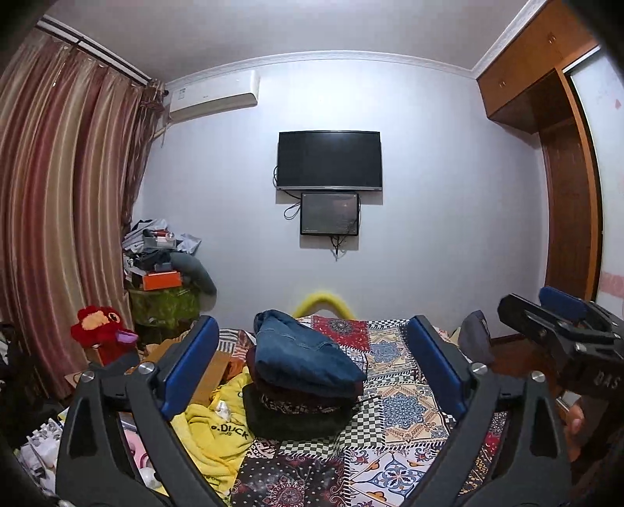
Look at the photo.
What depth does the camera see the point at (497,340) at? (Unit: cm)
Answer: The point at (497,340) sits about 154.7 cm away.
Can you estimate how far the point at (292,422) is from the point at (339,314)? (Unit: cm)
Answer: Looks like 124.9 cm.
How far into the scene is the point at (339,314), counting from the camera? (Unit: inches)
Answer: 64.9 in.
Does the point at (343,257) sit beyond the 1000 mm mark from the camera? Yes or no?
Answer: Yes.
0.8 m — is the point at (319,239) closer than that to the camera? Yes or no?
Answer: No.
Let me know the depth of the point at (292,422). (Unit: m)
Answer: Depth: 0.425 m.
